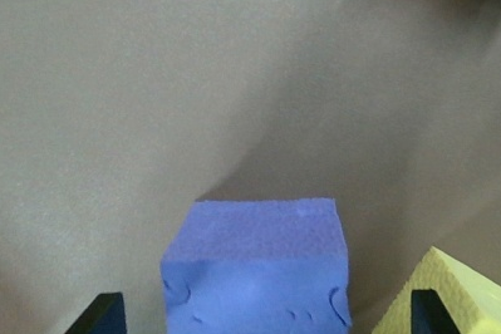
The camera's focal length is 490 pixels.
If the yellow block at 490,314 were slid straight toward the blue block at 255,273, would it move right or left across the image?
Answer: Left
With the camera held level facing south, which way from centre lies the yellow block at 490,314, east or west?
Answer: West
